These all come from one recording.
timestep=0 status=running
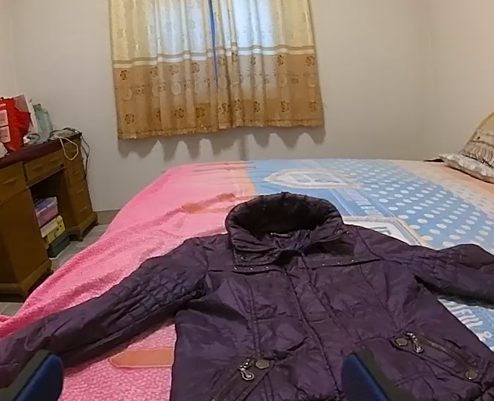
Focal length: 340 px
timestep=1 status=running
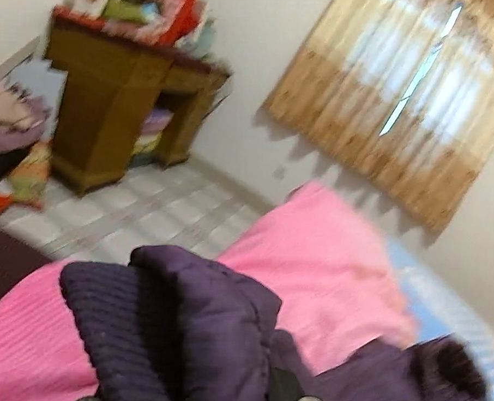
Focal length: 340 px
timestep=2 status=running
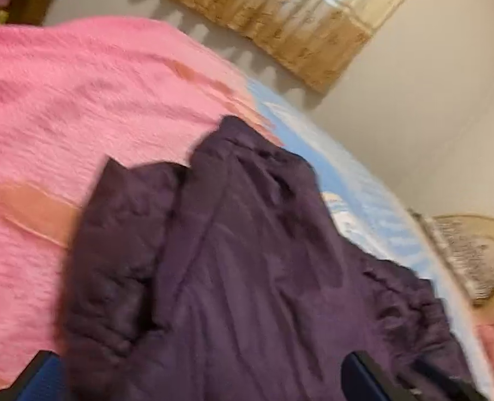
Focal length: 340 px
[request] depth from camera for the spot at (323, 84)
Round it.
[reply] about 200 cm
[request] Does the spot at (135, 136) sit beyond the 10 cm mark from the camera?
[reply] yes
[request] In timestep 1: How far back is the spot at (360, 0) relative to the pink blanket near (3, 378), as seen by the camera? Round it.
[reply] about 167 cm
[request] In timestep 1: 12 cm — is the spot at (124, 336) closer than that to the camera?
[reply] yes
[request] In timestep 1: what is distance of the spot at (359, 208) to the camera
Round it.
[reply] about 217 cm
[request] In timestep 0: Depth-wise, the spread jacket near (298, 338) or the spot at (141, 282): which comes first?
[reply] the spread jacket near (298, 338)
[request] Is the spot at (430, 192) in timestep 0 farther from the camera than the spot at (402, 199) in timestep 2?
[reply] no
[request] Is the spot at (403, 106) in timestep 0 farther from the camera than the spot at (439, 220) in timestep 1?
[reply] yes
